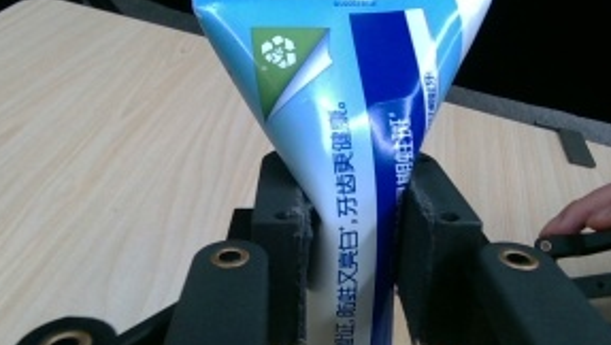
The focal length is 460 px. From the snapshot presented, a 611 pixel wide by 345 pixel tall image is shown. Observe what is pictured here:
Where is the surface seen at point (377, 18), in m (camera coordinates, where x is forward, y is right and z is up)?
(0.086, 0.014, 0.029)

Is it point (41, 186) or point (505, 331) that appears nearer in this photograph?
point (505, 331)

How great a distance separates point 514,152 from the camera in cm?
37.2

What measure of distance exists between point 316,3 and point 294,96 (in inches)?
0.72

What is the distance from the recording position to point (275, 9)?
0.273ft

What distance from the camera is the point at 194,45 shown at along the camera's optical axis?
411mm

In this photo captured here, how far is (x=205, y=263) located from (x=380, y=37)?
5.1 centimetres

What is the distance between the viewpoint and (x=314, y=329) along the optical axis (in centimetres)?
9.1

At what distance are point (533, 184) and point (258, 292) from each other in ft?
1.104

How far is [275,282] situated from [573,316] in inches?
1.73

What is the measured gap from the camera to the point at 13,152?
29.2cm

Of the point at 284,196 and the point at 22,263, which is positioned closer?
the point at 284,196

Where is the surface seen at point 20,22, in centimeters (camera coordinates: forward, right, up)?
(39.7, -25.0, 13.2)

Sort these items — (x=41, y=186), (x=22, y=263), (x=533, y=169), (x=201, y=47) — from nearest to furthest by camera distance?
(x=22, y=263)
(x=41, y=186)
(x=533, y=169)
(x=201, y=47)

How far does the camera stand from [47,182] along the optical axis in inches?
11.02

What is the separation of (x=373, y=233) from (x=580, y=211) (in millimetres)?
188

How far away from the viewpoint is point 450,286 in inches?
3.06

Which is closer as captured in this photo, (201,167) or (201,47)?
(201,167)

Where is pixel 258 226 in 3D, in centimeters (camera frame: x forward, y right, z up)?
(7.7, -0.8, -0.9)

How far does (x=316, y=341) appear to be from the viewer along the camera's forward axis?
0.092 meters

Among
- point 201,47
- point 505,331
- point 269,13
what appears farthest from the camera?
point 201,47

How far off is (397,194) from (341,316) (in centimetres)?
2.6

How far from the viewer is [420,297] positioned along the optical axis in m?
0.080
